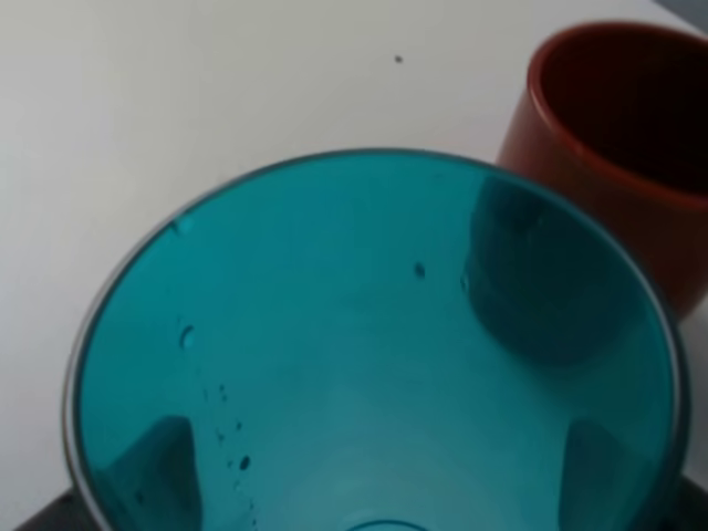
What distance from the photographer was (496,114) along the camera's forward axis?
0.326 metres

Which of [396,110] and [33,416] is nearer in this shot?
[33,416]

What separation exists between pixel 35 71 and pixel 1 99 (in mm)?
21

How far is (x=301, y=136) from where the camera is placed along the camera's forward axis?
0.979 feet

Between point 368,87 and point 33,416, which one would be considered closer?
point 33,416

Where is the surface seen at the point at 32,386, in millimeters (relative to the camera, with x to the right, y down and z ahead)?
(-105, 39, 221)

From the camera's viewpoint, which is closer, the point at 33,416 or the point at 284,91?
the point at 33,416

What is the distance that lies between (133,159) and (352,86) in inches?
4.28

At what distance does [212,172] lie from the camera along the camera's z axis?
280 millimetres

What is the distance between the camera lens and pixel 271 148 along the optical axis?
0.957 feet

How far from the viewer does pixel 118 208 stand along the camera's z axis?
0.263 metres

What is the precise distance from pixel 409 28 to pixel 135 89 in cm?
14.7

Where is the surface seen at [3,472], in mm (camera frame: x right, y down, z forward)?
(-106, 62, 205)

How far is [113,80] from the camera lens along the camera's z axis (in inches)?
11.95

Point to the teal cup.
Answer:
[371, 344]

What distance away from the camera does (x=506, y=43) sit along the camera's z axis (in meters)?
0.364

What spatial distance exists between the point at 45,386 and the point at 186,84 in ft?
0.496

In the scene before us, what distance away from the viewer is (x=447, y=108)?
32.4cm
